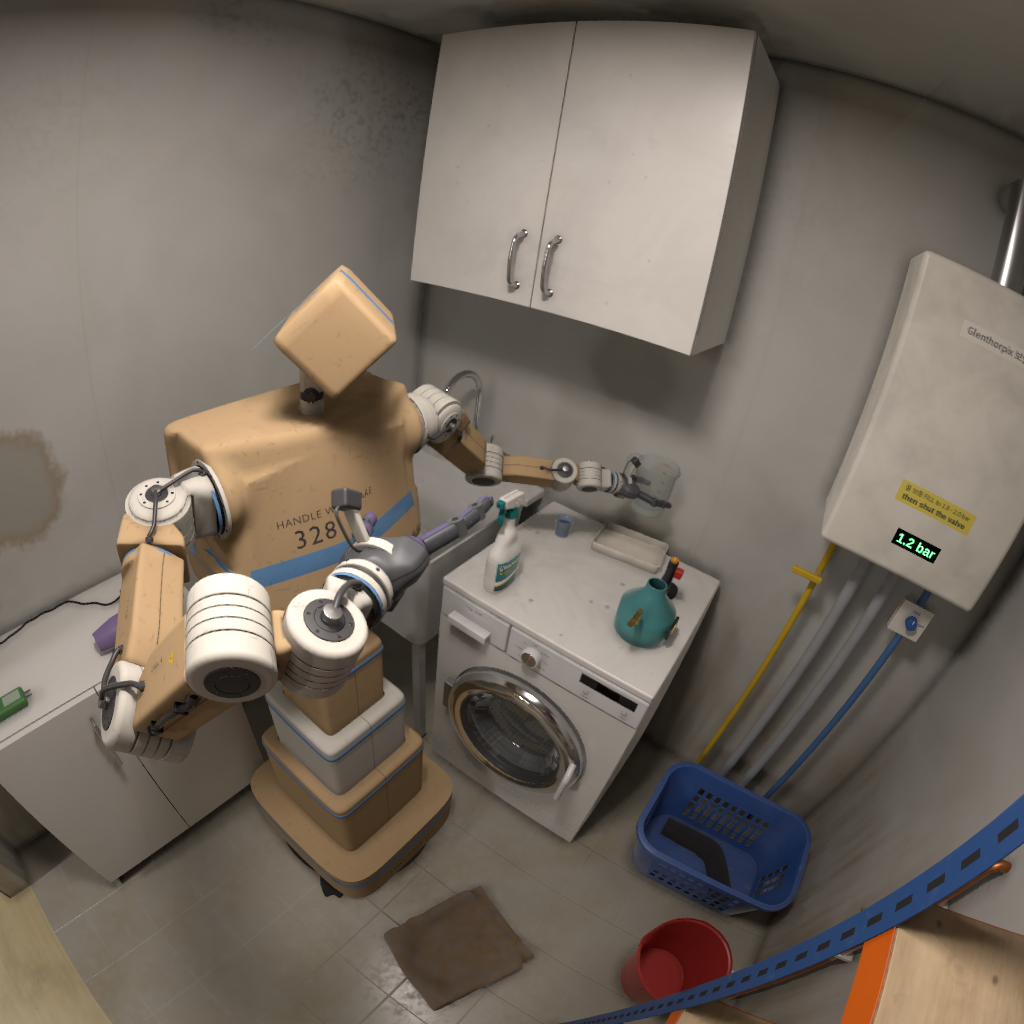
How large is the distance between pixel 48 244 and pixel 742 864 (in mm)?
2666

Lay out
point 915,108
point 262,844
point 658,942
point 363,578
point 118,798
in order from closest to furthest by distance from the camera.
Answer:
1. point 363,578
2. point 915,108
3. point 118,798
4. point 658,942
5. point 262,844

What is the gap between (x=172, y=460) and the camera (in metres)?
0.701

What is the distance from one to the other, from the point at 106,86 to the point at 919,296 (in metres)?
1.719

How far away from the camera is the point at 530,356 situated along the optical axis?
1.612 meters

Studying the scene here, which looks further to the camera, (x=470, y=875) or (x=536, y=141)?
(x=470, y=875)

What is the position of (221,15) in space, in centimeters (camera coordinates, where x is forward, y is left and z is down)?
(70.0, 67.6, -115.5)

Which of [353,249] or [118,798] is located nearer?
[118,798]

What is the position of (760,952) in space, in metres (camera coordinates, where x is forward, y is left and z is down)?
(1.153, -0.805, 1.426)

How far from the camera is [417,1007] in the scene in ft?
3.257

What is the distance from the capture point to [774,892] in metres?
1.229

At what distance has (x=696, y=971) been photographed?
1.078 meters

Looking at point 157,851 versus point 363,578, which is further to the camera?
point 157,851

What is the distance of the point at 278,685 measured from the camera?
1135 mm

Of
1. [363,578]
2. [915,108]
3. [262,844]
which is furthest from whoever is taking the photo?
[262,844]

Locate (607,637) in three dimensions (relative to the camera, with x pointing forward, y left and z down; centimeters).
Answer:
(122.4, -22.8, 30.0)

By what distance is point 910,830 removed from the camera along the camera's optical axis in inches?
34.00

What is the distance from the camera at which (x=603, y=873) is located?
144.0cm

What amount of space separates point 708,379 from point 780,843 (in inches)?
60.97

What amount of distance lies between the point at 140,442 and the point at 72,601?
468 millimetres

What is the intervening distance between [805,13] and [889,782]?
6.302 feet

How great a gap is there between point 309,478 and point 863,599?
142.5 cm

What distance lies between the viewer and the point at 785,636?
1333 mm
